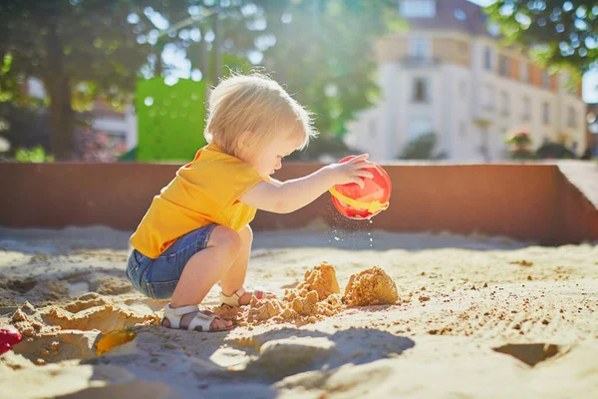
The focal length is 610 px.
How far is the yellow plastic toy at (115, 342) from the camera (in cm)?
187.6
